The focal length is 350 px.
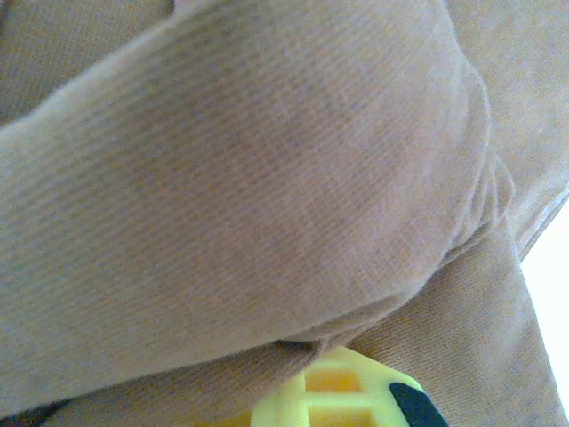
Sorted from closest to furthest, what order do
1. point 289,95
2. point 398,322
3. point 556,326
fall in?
1. point 289,95
2. point 398,322
3. point 556,326

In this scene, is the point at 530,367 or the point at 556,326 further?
the point at 556,326

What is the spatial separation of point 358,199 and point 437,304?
2.46 inches

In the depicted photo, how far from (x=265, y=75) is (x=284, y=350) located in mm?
50

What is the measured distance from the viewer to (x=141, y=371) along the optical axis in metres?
0.062

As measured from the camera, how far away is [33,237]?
0.177ft

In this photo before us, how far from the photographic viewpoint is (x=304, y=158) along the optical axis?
2.27 inches

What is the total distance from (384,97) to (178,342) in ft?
0.186

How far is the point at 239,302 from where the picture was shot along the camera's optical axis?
6.0 centimetres

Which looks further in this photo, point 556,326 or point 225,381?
point 556,326

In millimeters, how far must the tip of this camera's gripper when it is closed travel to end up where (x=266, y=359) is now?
27

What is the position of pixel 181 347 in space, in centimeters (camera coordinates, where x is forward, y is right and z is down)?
(6.1, -1.7, 2.3)

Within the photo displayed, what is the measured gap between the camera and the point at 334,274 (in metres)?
0.063

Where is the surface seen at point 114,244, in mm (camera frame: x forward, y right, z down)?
(55, -26, 4)

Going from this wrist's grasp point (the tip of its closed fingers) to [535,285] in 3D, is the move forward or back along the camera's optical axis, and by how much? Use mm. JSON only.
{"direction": "forward", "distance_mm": 155}

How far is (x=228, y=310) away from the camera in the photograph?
2.37 inches

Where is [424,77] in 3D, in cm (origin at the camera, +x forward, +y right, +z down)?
(7.0, 2.9, -2.8)

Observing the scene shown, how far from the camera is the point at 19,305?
0.055 metres

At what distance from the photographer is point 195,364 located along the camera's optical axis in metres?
0.064

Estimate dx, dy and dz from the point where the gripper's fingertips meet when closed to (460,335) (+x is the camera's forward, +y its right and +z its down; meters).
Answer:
(0.012, 0.055, 0.002)

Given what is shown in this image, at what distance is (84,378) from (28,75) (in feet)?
0.240

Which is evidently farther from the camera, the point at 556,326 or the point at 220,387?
the point at 556,326

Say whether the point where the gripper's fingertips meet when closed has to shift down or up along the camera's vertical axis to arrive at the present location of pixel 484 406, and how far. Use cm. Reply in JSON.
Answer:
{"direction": "down", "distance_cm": 2.4}

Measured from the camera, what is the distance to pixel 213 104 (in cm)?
5.4

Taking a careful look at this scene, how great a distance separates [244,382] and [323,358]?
1.8cm

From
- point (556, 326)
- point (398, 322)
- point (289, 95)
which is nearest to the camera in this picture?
point (289, 95)
